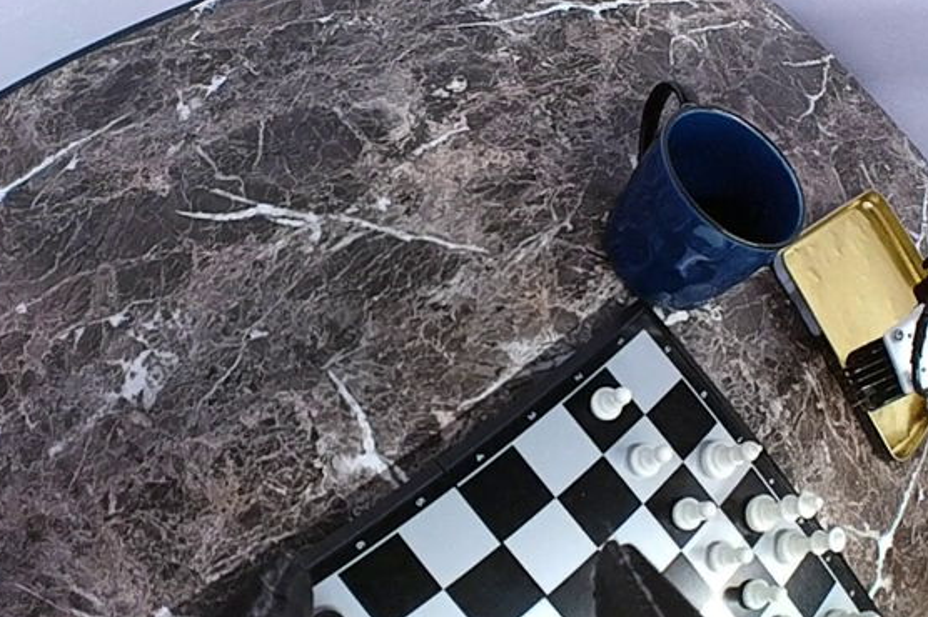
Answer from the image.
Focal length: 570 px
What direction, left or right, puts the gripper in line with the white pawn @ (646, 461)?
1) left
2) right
2
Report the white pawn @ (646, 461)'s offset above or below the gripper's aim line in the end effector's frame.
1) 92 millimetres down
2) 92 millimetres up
1
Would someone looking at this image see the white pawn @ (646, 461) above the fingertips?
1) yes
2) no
1
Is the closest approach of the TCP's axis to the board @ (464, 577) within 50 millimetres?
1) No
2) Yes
1
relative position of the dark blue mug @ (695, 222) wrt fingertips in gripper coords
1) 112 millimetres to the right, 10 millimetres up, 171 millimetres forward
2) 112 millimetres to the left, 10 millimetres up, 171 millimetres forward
1
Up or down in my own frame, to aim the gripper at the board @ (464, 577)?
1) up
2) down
2
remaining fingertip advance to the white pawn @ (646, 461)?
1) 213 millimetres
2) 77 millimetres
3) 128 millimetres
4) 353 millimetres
3
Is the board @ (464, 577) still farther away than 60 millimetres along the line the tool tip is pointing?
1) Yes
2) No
1
